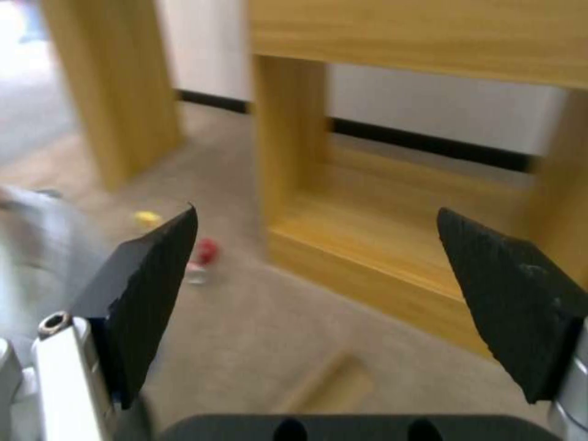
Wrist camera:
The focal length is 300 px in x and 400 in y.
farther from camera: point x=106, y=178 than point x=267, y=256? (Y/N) Y.
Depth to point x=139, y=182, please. Its depth is about 109.5 centimetres.
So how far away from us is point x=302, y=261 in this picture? That's 71.5 centimetres.
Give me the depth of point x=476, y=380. Roughly 55.9 centimetres.
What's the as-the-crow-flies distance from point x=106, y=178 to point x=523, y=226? approx 126.1 centimetres
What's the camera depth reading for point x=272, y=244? That's 74.4 centimetres.
